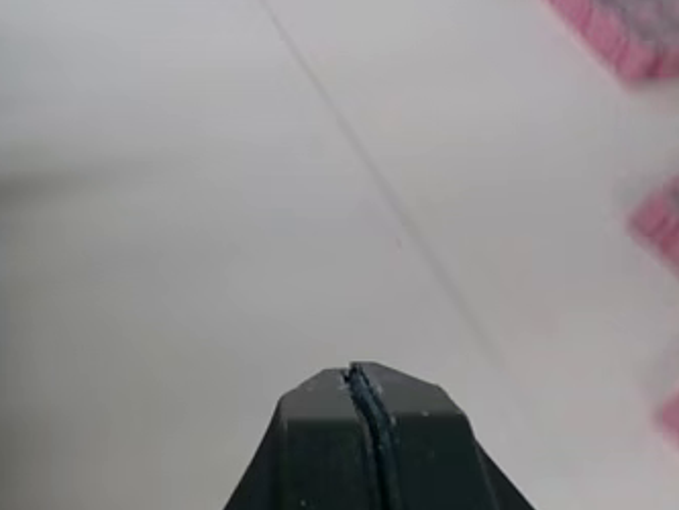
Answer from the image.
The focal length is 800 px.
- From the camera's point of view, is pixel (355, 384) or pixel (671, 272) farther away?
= pixel (671, 272)
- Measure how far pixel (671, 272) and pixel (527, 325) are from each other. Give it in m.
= 0.081
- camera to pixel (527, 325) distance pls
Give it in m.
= 0.298
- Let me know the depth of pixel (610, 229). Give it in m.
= 0.345
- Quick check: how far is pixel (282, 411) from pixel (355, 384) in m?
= 0.010
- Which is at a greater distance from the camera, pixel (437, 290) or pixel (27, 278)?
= pixel (437, 290)
